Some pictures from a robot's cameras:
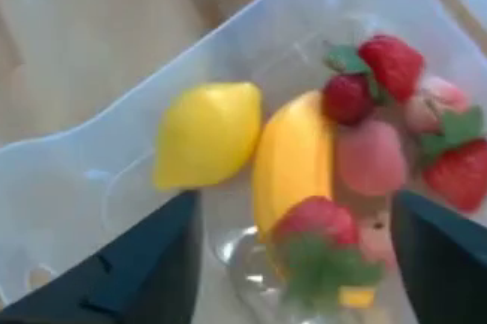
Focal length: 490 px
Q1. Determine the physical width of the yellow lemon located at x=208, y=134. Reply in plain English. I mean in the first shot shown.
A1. Around 46 millimeters across.

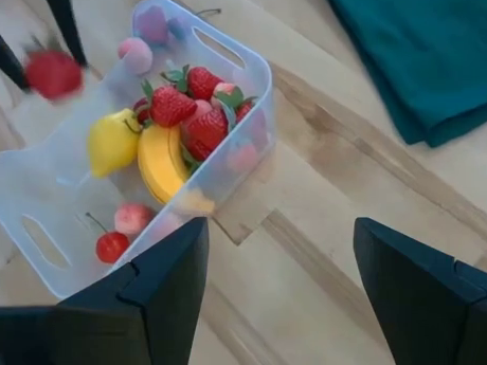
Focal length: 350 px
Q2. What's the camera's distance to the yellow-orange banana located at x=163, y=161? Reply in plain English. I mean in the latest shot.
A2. About 271 millimeters from the camera.

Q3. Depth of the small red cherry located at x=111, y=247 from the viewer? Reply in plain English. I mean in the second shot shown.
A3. That's 270 millimeters.

